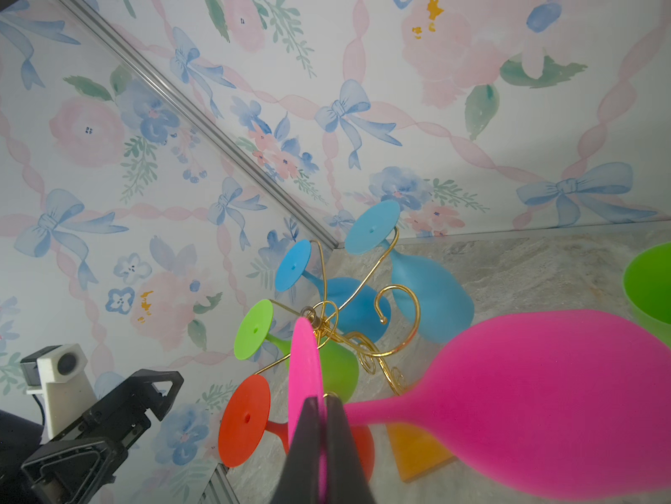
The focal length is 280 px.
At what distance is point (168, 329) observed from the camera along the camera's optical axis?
711 mm

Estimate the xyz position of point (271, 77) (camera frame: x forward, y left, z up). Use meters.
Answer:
(0.568, 0.132, 0.332)

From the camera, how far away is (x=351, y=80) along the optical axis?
49.8 cm

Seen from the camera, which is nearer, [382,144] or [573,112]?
[573,112]

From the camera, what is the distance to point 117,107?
660mm

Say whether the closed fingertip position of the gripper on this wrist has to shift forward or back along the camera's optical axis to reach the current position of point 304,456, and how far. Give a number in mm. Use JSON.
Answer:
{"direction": "back", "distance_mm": 28}

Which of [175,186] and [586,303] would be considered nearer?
[586,303]

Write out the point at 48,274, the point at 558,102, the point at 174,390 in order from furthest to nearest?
the point at 48,274 > the point at 558,102 > the point at 174,390

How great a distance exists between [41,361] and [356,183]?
630mm

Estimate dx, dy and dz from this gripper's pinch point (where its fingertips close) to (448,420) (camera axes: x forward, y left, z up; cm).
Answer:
(2.9, -5.4, -1.7)

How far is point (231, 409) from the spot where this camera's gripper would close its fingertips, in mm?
243

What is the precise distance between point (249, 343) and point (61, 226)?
0.565m

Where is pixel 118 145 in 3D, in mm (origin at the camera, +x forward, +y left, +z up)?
(658, 526, 243)

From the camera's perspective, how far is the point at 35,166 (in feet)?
1.827

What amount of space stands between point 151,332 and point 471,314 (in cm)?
72.1

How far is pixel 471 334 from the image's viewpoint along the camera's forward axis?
0.462 feet

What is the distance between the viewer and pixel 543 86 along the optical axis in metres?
0.383

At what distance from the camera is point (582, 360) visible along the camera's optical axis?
0.383 ft

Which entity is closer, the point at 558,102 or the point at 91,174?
the point at 558,102

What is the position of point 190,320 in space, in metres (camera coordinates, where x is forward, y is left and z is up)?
(0.746, 0.396, -0.174)

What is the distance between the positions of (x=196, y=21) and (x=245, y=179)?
0.390 m

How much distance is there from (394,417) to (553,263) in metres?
0.508

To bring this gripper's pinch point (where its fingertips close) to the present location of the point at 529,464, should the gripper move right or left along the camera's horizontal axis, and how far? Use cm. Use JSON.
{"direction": "right", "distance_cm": 8.1}

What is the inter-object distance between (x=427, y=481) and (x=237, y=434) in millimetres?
341

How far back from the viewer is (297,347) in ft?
0.402

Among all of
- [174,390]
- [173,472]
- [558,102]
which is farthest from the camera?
[173,472]

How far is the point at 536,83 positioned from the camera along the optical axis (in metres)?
0.384
